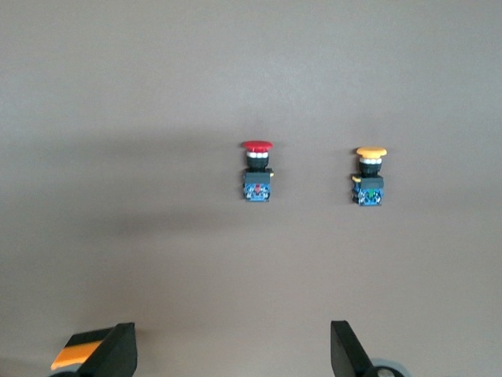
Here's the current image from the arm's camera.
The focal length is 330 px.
> You're looking through the wrist camera. How would you move to aim straight at the red-capped button at x=256, y=146?
1.5 cm to the right, then 10.6 cm up.
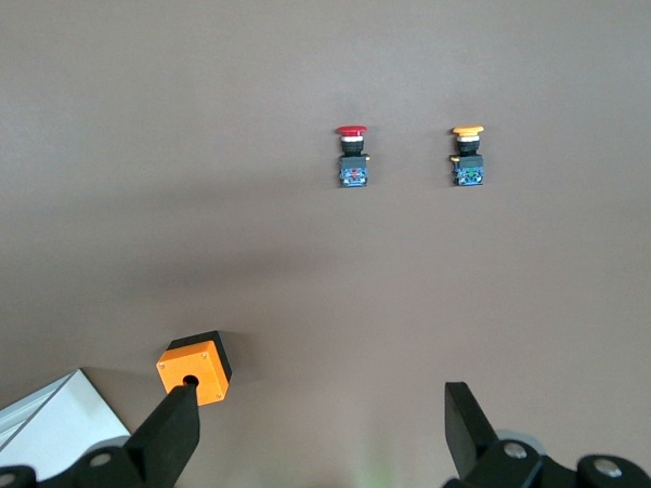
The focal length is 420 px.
> You're looking through the wrist camera. How would you move to aim straight at the red-capped button at x=350, y=129?
1.6 cm to the right, then 15.5 cm up.
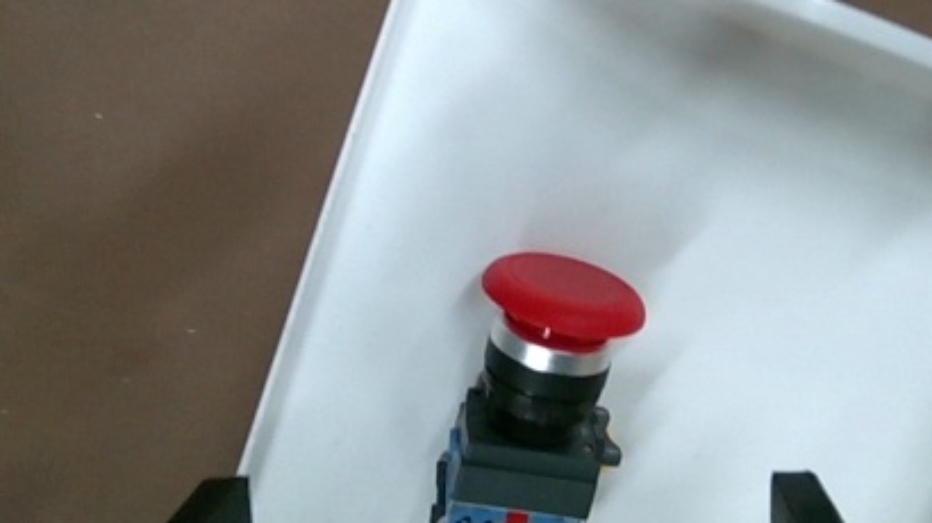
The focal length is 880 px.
> You're looking through the wrist camera. How would you move to aim straight at the round red cap at x=567, y=303?
1.1 cm to the right, then 2.4 cm up.
